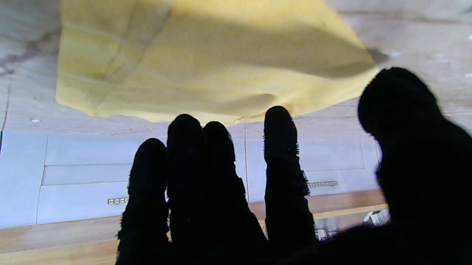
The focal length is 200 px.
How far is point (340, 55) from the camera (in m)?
0.084
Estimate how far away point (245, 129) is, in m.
0.260
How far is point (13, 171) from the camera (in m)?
0.253
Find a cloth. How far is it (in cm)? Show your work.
Location: (206, 59)
Edge pixels: (58, 62), (376, 62)
Apparent size = 376 − 58 = 318 px
Physical size ≈ 14.2 cm
Distance from the camera = focal length × physical size ÷ apparent size = 200 × 14.2 ÷ 318 = 8.9 cm
